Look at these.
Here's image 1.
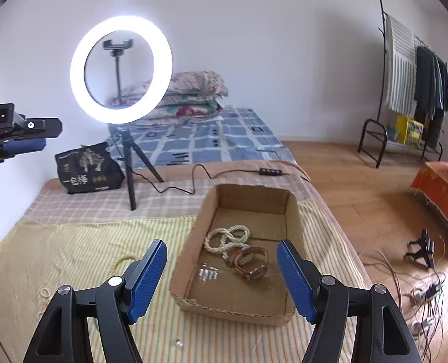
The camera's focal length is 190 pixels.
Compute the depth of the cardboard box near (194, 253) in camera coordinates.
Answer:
302 mm
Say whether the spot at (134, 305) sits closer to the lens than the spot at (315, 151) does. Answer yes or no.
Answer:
yes
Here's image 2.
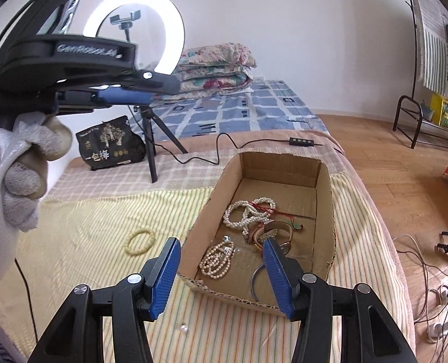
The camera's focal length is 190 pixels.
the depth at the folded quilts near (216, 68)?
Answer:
970 mm
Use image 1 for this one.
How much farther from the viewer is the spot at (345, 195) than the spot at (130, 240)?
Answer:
646 mm
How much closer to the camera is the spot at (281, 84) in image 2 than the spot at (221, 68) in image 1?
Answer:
190 mm
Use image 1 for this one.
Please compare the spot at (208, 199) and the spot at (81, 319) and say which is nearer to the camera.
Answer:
the spot at (81, 319)
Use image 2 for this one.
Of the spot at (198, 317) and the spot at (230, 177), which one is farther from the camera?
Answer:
the spot at (230, 177)
